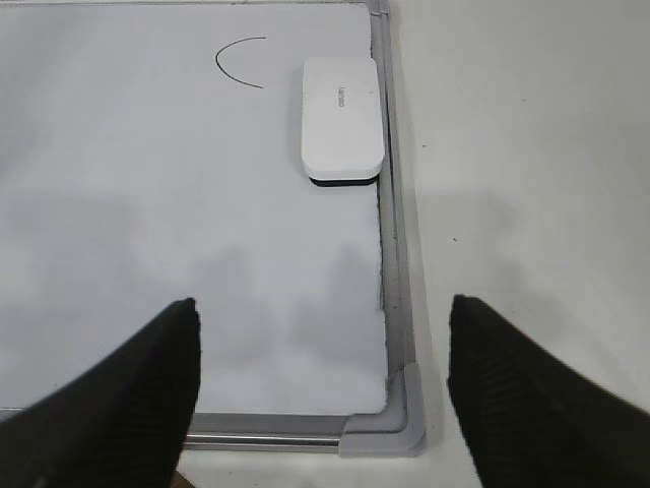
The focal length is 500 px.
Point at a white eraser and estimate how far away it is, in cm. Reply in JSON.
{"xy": [341, 139], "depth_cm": 36.6}
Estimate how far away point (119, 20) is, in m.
0.51
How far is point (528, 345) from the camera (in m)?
0.09
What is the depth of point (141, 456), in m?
0.09
